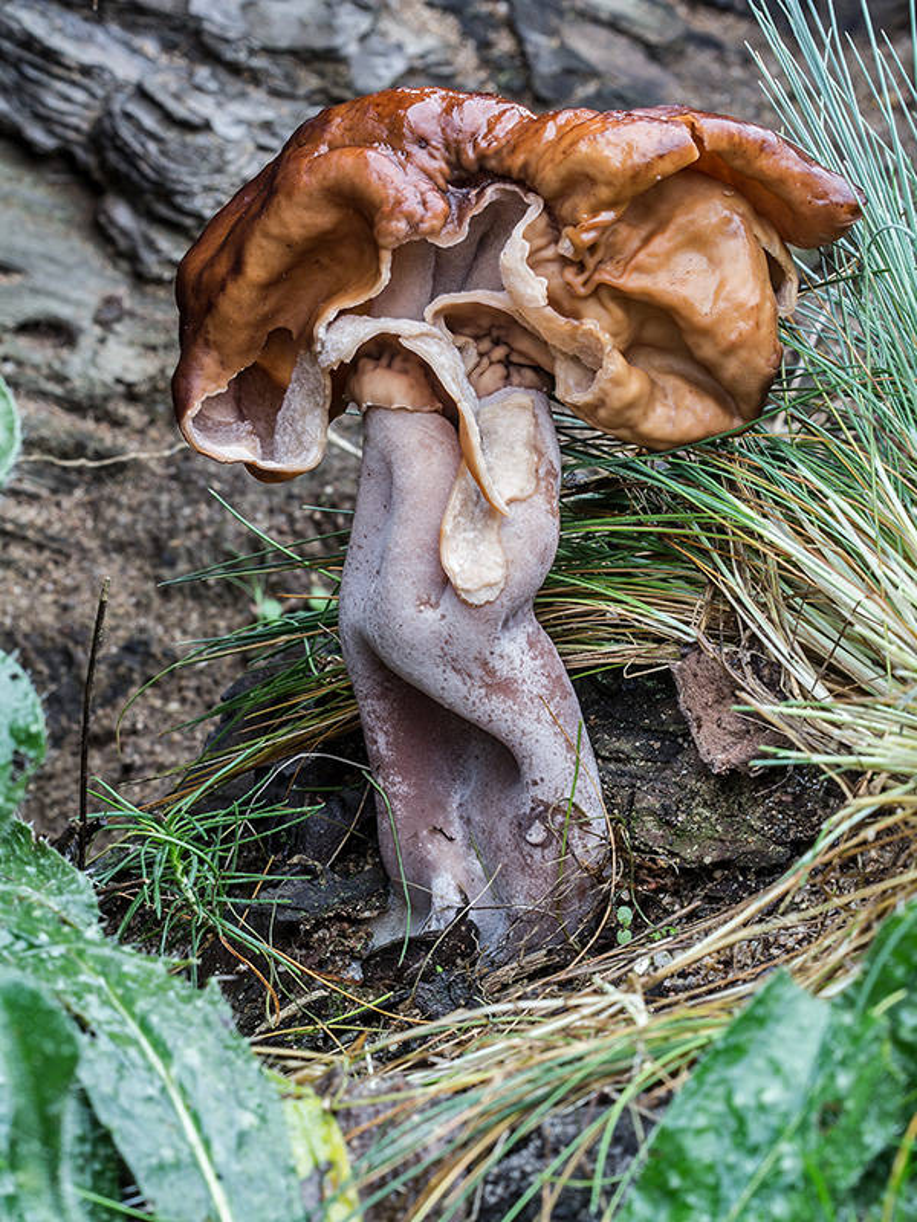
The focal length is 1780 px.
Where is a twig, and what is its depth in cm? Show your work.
Pixel: (86, 721)
Edges: (80, 868), (107, 578)
Apparent size = sqrt((107 - 80)**2 + (868 - 578)**2) = 291 px
Real size ~ 4.4 cm
Distance = focal length * real size / apparent size = 1780 * 4.4 / 291 = 26.9 cm
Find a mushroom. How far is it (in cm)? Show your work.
Pixel: (468, 437)
Edges: (425, 926), (517, 107)
Apparent size = sqrt((517 - 425)**2 + (926 - 107)**2) = 824 px
Real size ~ 11.9 cm
Distance = focal length * real size / apparent size = 1780 * 11.9 / 824 = 25.7 cm
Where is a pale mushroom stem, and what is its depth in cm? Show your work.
Pixel: (465, 704)
Edges: (410, 411), (511, 952)
Apparent size = sqrt((511 - 410)**2 + (952 - 411)**2) = 550 px
Real size ~ 8.2 cm
Distance = focal length * real size / apparent size = 1780 * 8.2 / 550 = 26.5 cm
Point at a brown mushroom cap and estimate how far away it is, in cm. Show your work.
Pixel: (572, 268)
Edges: (182, 304), (852, 222)
Apparent size = sqrt((852 - 182)**2 + (304 - 222)**2) = 675 px
Real size ~ 9.5 cm
Distance = focal length * real size / apparent size = 1780 * 9.5 / 675 = 25.1 cm
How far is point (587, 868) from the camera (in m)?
0.26
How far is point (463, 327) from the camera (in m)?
0.26
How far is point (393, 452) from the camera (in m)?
0.26
